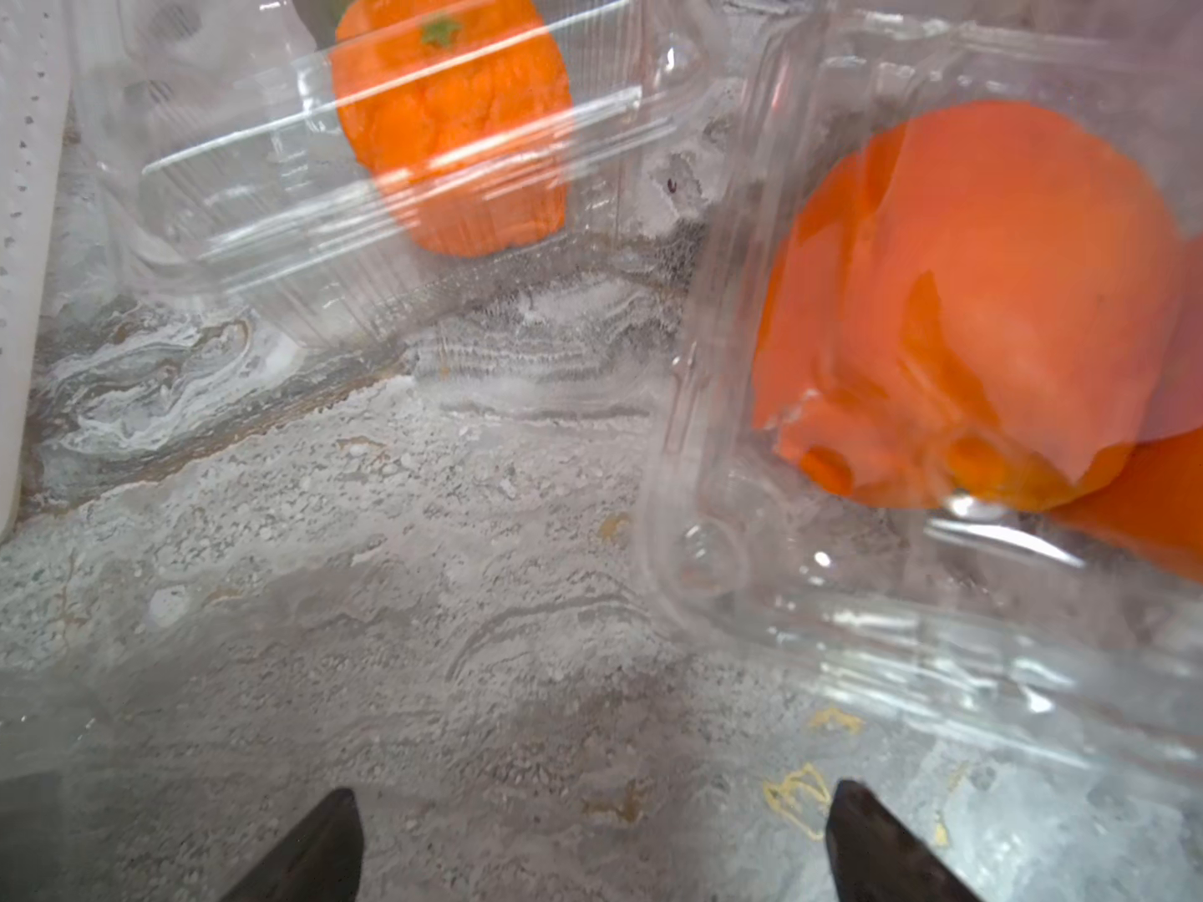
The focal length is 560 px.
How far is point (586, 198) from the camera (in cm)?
18.1
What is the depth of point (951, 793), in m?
0.130
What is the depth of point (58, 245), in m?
0.183
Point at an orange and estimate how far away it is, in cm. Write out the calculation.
Pixel: (449, 74)
Endpoints: (342, 128), (564, 128)
Apparent span = 564 − 342 = 222 px
True span ≈ 5.5 cm
Distance = focal length × true span ÷ apparent span = 560 × 5.5 ÷ 222 = 13.9 cm
